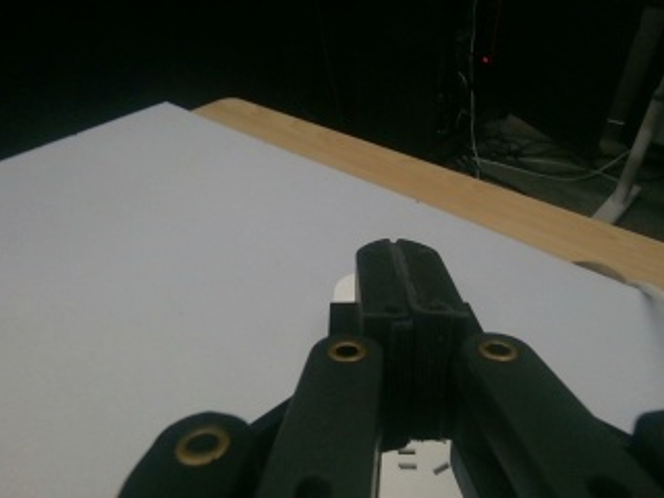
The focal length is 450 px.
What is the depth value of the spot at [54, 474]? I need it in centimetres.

Approximately 22.4 cm.

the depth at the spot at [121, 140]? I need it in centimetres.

Approximately 53.7 cm.

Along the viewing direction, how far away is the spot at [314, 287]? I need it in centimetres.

Approximately 32.3 cm.

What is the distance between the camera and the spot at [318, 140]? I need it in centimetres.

Approximately 55.9 cm.

